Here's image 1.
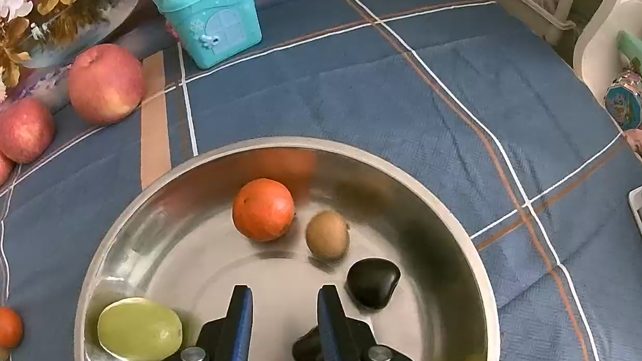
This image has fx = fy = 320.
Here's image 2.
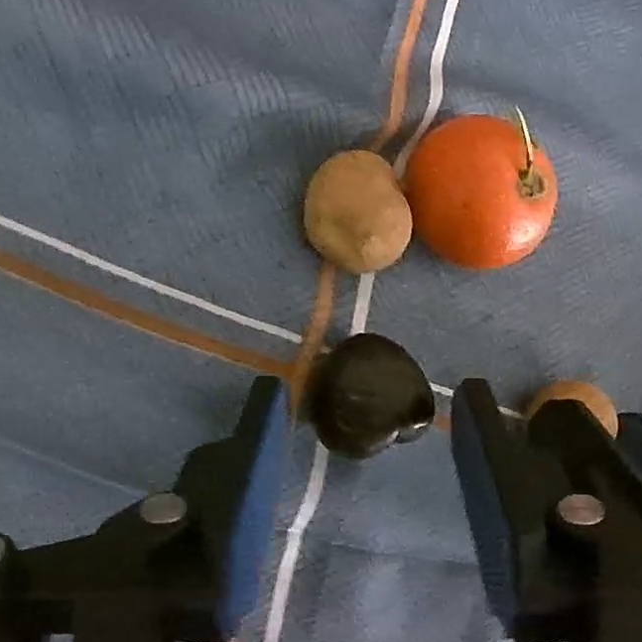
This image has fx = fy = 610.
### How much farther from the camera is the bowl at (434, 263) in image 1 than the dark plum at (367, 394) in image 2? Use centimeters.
3.6 centimetres

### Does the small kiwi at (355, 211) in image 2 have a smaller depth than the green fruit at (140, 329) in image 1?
Yes

